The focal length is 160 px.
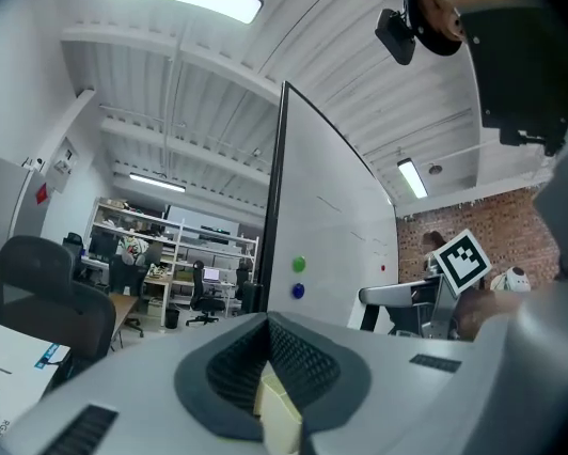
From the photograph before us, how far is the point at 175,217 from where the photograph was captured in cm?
374.9

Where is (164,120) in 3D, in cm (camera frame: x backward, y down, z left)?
(-161.9, -149.5, 158.7)

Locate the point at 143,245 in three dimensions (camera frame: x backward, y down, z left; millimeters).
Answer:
(-1578, 216, 1747)

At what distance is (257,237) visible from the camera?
454.1 cm

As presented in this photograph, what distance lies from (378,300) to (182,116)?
2836 millimetres

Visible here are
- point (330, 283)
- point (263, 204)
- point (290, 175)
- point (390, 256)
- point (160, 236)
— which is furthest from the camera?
point (263, 204)

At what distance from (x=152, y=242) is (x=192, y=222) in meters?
1.297

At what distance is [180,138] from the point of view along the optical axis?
2217 mm

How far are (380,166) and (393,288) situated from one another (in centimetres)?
318.7

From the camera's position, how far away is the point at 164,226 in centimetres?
347.9

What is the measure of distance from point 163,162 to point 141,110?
120.8cm

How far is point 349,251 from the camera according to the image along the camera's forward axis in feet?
1.611

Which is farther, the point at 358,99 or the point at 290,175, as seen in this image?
the point at 358,99

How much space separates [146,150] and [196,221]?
223.3 centimetres

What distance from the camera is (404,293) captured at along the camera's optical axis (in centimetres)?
18.6

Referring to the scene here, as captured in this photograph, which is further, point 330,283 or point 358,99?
point 358,99

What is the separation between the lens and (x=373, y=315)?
0.744 ft

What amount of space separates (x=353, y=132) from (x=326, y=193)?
7.363 feet

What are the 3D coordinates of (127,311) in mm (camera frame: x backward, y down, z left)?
(-729, 579, 1058)

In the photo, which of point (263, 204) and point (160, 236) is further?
point (263, 204)

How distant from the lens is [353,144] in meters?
2.285

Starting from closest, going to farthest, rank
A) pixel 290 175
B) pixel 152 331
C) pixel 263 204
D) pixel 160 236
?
pixel 290 175 → pixel 152 331 → pixel 160 236 → pixel 263 204

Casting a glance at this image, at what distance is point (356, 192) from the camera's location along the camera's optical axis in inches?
24.20
